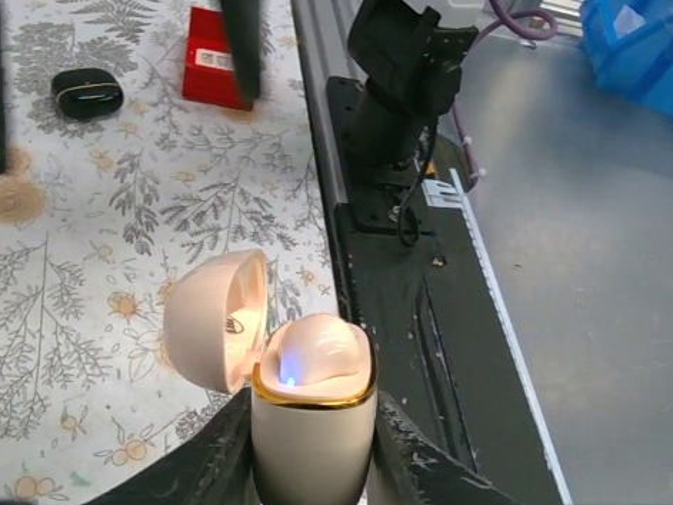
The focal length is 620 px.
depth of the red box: 53.7 cm
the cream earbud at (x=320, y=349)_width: 1.4 cm
